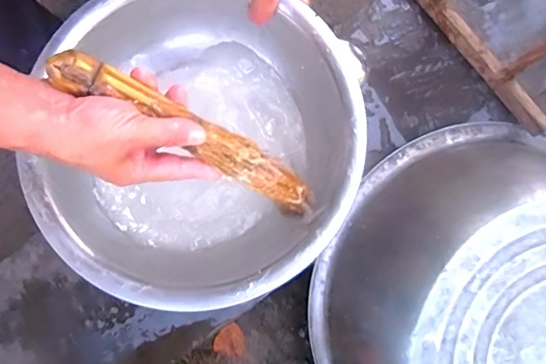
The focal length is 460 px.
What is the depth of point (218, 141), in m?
0.360
